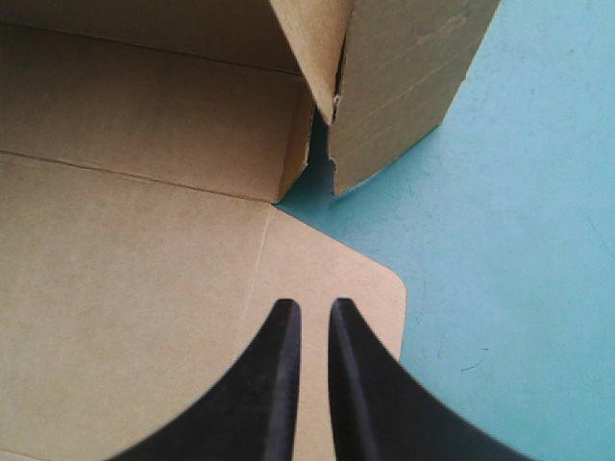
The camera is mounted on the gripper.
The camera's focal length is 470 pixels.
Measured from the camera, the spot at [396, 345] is 0.294 m away.
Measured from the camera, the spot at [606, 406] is 0.281 m away.
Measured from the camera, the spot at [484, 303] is 0.299 m away.
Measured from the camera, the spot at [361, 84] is 0.192 m away.
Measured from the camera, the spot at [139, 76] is 0.337 m away.
